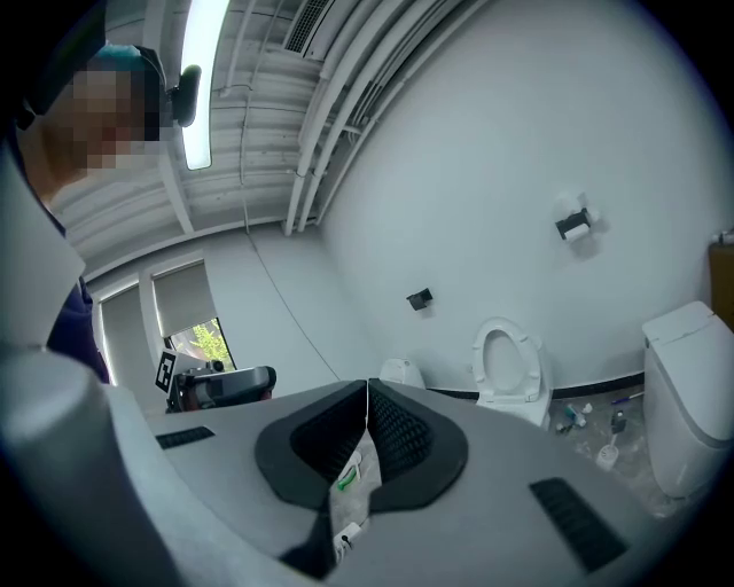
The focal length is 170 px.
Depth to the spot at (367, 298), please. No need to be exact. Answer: 197 cm
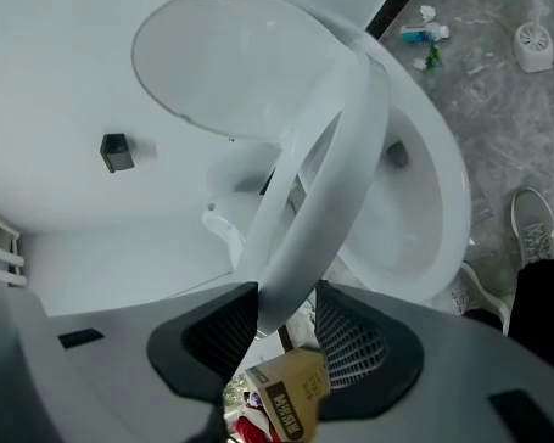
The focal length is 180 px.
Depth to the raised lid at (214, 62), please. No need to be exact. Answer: 28 cm
